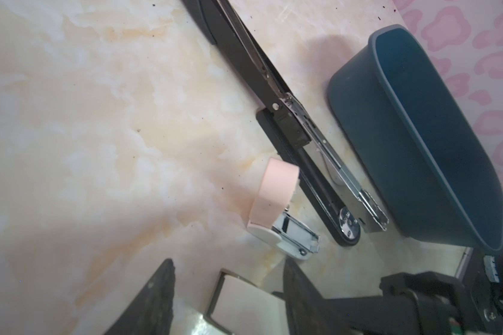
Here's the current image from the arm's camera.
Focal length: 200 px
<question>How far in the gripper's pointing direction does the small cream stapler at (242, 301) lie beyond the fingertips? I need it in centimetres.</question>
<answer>Still 0.5 centimetres.</answer>
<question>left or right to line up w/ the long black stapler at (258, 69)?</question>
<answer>From what I can see, right.</answer>
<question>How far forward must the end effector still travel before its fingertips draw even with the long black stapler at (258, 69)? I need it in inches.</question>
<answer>I'd say 5.0 inches.</answer>
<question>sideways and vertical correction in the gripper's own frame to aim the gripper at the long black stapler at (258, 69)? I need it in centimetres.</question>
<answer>Move the gripper 2.9 centimetres to the right and 7.2 centimetres up.</answer>
